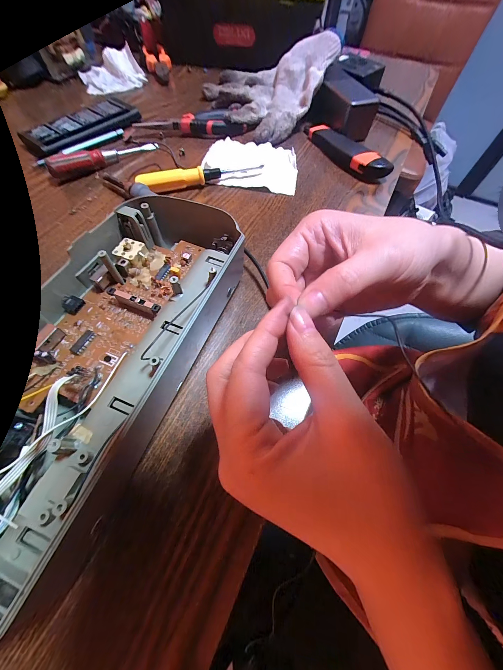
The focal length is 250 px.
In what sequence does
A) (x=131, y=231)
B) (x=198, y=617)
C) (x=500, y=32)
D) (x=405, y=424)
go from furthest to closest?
(x=500, y=32) → (x=405, y=424) → (x=131, y=231) → (x=198, y=617)

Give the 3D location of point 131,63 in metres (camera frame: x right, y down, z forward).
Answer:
(-0.222, -0.505, 0.468)

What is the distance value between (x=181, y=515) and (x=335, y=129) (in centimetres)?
50.6

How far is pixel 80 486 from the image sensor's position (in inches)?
4.99

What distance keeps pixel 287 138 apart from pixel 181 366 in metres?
0.38

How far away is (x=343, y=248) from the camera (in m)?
0.14

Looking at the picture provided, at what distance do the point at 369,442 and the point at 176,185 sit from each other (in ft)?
1.10

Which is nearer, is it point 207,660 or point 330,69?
point 207,660

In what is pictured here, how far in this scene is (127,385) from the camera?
0.16 m

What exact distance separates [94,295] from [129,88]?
0.48 metres

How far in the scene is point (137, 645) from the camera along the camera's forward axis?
13.3 centimetres

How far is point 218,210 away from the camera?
221mm

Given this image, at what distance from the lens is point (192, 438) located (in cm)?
18.2

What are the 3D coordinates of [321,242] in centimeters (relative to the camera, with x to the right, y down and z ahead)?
(4.0, -5.3, 14.3)

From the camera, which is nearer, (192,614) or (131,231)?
(192,614)

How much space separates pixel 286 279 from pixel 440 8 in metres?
1.14

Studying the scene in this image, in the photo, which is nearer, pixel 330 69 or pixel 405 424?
pixel 405 424

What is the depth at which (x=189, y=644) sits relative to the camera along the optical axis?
0.13 m

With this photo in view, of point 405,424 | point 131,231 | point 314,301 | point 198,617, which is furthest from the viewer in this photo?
point 405,424

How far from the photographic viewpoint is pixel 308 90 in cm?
37.3

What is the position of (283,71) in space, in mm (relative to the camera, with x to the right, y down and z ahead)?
(49, -405, 386)

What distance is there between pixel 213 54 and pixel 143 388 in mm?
787

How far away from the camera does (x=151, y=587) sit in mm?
145
